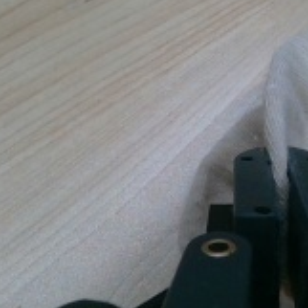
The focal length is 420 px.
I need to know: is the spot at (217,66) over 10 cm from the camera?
Yes
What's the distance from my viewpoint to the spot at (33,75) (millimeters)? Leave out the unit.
191
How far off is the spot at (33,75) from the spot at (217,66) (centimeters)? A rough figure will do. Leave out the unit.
8
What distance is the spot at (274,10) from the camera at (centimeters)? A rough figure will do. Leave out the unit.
20
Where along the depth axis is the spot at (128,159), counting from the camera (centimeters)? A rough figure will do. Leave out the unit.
16
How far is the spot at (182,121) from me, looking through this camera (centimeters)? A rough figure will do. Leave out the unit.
17
